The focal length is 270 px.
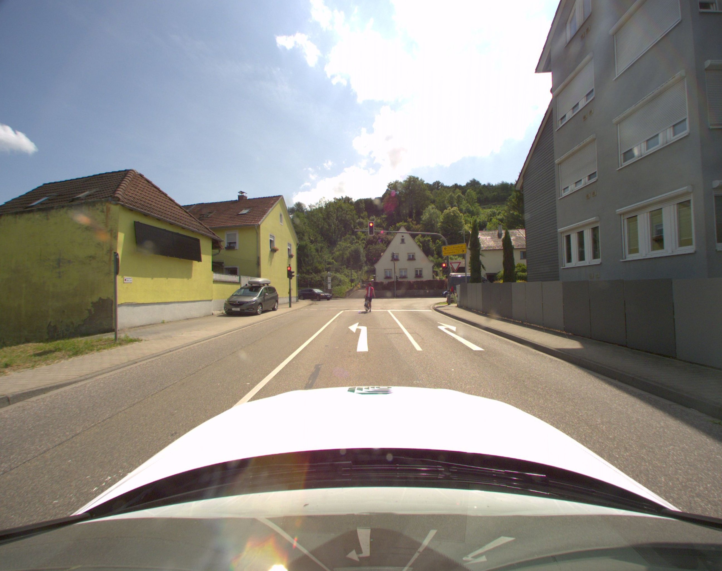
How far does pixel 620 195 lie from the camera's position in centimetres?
785

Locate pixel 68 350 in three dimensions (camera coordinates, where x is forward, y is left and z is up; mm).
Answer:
(6487, 7157, -1570)

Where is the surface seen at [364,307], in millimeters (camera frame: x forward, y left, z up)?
(18157, 87, -1580)

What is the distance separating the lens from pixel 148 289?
34.9 ft

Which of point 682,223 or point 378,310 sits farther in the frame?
point 378,310

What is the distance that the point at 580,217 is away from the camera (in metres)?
9.40

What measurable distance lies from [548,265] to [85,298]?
19.3m

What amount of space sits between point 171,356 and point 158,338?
264 centimetres

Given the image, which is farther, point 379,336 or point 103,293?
point 103,293

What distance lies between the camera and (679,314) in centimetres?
481

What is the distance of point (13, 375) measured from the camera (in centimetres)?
466

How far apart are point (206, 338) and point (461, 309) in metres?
12.1

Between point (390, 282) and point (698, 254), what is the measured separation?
34774 mm

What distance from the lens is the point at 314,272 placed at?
46.0 metres

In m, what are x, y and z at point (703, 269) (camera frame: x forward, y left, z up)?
(5.89, -7.37, 0.31)

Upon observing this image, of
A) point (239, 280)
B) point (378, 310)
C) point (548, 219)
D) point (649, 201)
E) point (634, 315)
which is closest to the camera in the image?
point (634, 315)

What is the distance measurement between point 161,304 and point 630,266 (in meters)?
16.4

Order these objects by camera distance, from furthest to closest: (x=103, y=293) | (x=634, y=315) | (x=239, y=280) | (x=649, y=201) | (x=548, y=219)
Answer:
(x=239, y=280), (x=548, y=219), (x=103, y=293), (x=649, y=201), (x=634, y=315)

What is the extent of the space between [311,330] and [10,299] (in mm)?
12511

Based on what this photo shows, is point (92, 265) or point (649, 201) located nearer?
point (649, 201)

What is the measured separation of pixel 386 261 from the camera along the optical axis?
46.1 meters

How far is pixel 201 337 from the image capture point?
8360 mm

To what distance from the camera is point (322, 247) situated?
6441cm
